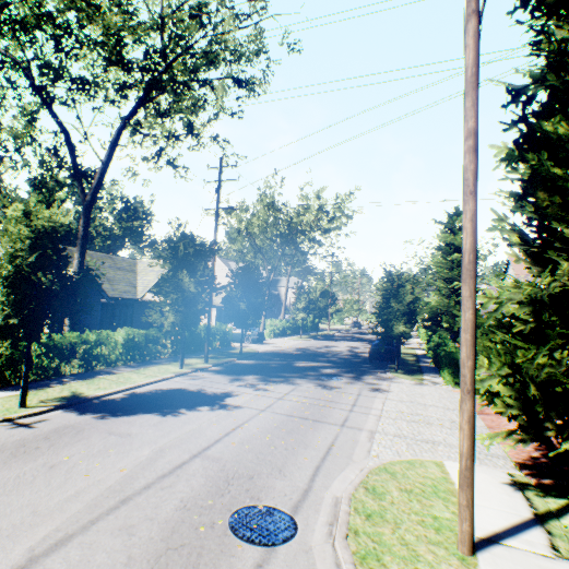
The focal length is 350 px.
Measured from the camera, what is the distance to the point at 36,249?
9.53 m

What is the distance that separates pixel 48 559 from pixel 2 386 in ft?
34.9

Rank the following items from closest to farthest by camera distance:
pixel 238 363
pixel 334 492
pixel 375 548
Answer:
pixel 375 548 → pixel 334 492 → pixel 238 363

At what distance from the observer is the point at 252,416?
37.0ft

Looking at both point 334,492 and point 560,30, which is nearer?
point 334,492

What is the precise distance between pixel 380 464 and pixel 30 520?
690 cm

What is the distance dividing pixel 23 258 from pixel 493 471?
13278 millimetres

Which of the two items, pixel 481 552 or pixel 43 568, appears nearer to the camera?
pixel 43 568

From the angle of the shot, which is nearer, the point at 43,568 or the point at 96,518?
the point at 43,568

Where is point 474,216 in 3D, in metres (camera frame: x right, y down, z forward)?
(3.01, -1.09, 5.80)

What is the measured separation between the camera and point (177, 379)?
15.7m

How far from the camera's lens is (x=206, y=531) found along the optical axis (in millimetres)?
5485

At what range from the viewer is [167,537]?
17.2ft

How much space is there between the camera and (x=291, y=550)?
526cm

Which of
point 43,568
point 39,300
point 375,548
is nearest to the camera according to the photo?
point 43,568

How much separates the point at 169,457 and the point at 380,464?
15.9 ft

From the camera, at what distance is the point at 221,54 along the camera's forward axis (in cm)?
1992

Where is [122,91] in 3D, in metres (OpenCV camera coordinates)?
(-8.93, -10.65, 18.34)

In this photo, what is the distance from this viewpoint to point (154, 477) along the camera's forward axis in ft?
22.7

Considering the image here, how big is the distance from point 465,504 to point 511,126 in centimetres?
704

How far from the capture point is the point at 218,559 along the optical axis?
4919mm

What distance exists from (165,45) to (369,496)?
20619 millimetres

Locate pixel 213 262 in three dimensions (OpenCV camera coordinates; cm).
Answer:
(-418, -129, 1998)
